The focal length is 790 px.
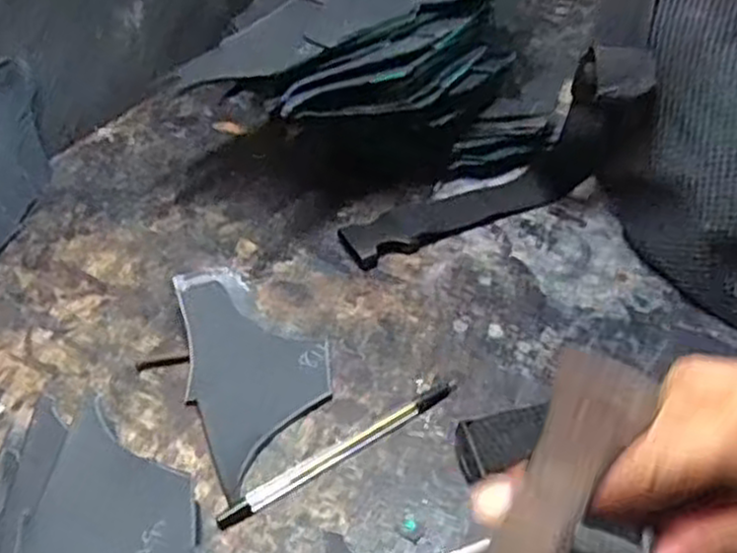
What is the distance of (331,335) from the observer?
459mm

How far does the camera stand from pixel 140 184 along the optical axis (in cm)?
58.9

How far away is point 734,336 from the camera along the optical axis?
17.72 inches

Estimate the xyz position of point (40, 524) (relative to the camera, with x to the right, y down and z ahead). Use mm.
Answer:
(-143, 108, 331)

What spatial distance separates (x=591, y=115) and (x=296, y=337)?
8.69 inches

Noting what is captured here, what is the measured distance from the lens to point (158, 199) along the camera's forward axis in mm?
574

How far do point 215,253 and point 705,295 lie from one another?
301mm

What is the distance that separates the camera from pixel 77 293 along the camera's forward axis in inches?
19.71

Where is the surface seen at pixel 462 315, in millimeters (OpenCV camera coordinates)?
(55, 24, 471)

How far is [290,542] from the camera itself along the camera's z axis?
36.1cm

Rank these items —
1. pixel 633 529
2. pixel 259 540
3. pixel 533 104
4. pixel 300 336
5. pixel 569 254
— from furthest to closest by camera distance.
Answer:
pixel 533 104
pixel 569 254
pixel 300 336
pixel 259 540
pixel 633 529

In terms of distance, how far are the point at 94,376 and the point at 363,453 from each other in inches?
6.60

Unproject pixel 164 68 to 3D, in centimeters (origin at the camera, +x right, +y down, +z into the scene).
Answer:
(-19.4, -19.7, 74.4)

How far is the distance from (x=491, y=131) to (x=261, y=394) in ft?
0.85

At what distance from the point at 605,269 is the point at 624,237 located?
3.1cm

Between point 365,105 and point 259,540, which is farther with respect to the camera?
point 365,105

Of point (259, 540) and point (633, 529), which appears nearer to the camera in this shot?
point (633, 529)

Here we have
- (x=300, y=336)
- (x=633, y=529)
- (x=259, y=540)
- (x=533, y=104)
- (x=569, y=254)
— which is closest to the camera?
(x=633, y=529)

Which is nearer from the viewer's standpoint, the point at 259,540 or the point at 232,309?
the point at 259,540

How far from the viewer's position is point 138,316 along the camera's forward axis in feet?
1.57

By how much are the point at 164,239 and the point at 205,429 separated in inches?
6.82

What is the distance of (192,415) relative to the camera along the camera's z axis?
0.42 meters

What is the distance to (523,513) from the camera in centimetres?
19.8
